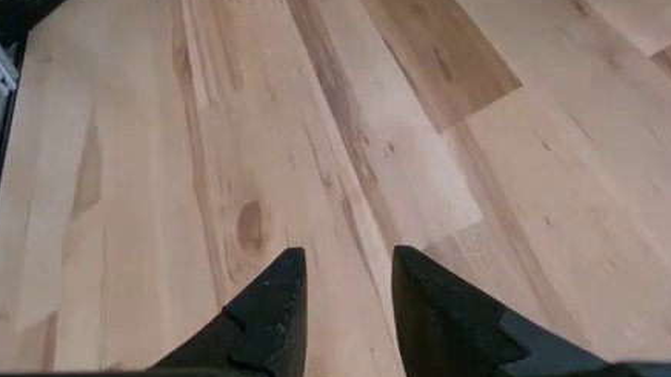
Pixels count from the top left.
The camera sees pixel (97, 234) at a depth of 34 cm.
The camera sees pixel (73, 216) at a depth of 36 cm.
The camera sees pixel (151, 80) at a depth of 39 cm.
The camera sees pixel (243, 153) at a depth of 30 cm.
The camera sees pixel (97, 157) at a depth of 38 cm.
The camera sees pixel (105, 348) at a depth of 28 cm.
